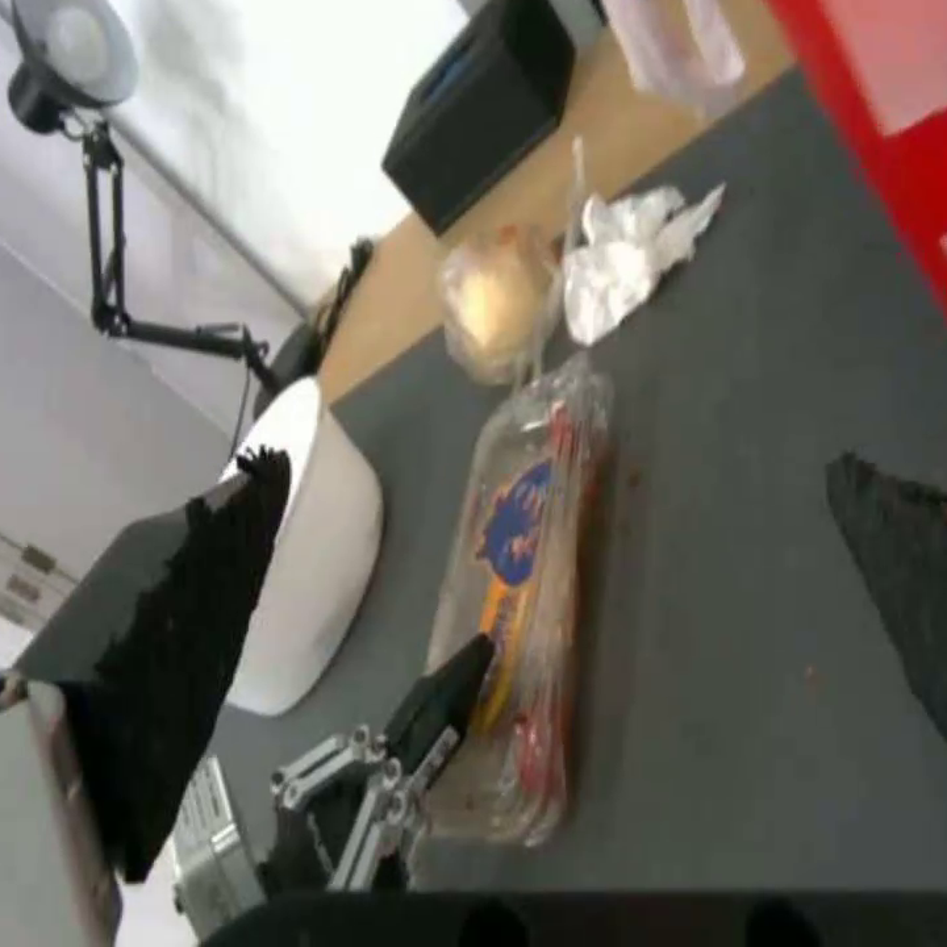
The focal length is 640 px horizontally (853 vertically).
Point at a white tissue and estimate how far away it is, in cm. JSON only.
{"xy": [639, 234], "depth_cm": 42.5}
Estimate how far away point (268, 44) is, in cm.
85.2
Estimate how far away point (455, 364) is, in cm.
59.0
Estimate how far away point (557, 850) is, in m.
0.303
